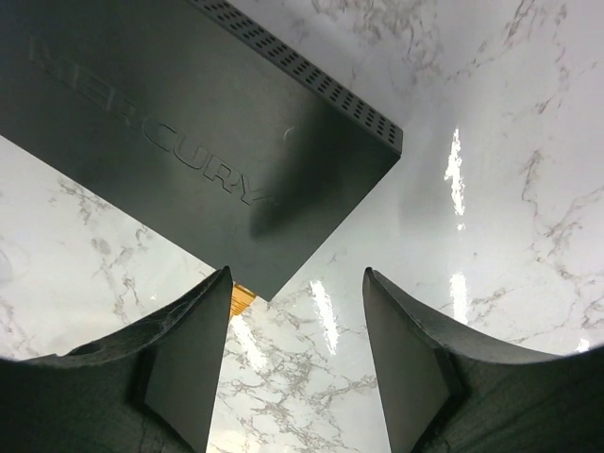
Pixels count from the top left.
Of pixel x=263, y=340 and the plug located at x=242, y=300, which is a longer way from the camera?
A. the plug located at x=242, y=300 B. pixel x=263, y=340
B
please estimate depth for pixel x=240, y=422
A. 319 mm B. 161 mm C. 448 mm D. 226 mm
A
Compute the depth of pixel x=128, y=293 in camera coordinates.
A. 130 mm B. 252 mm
B
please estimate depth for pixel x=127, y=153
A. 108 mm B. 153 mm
B
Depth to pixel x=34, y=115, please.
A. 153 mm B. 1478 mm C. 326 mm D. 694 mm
A
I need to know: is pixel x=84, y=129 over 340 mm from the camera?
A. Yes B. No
B
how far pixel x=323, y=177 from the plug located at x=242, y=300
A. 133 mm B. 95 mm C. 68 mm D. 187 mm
B
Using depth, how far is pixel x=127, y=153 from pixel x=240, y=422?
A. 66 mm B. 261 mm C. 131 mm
B
